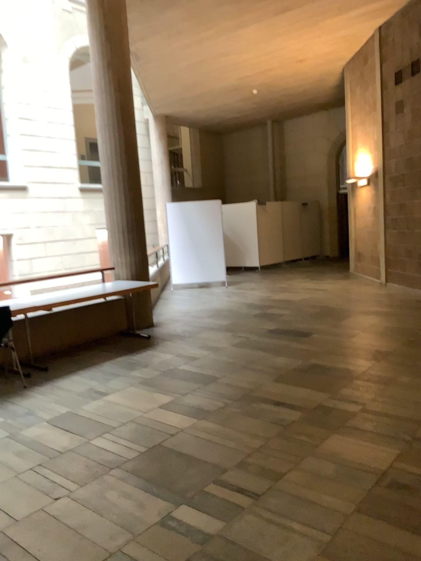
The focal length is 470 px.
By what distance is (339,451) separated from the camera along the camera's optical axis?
2.86m

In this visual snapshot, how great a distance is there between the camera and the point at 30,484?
2.74m

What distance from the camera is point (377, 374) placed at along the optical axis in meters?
4.15

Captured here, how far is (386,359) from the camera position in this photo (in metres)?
4.52

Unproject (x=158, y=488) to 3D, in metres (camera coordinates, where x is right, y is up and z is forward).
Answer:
(-0.30, -1.16, 2.60)

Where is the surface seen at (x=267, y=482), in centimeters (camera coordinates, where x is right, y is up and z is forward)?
(31, -112, 259)

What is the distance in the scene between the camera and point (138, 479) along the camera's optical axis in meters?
2.70

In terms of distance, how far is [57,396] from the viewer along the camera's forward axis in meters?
4.13

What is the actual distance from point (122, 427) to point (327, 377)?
1.86m

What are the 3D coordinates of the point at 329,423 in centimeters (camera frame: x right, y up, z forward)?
(82, -101, 328)

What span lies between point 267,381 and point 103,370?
1728 mm

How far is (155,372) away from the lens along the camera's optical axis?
4.68 meters

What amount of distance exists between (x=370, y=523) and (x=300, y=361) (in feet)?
8.22

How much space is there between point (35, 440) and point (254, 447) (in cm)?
155

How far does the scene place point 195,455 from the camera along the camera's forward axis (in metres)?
2.94

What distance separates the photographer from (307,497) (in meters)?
2.43
